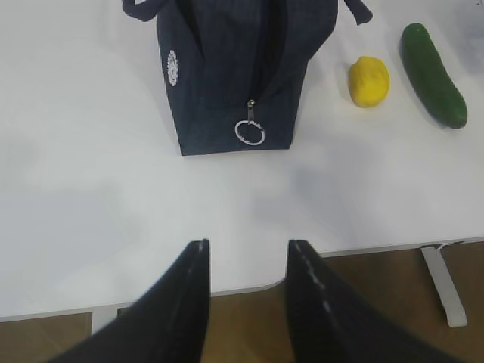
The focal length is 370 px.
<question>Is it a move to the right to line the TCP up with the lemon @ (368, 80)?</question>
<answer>Yes.</answer>
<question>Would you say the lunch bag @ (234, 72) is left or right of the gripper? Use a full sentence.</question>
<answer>The lunch bag @ (234, 72) lies to the gripper's left.</answer>
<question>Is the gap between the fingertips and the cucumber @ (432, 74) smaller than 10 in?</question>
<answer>No.</answer>
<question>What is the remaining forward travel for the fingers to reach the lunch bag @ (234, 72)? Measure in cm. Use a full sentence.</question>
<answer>The forward distance from the fingertips along the tool axis to the lunch bag @ (234, 72) is 22.1 cm.</answer>
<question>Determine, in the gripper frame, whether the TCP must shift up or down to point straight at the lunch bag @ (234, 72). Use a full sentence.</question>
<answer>In gripper coordinates, pointing straight at the lunch bag @ (234, 72) requires the gripper to move up.</answer>
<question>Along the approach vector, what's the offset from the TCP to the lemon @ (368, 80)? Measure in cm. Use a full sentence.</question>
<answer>Along where the gripper points, the separation between its tips and the lemon @ (368, 80) is 35.9 cm.</answer>
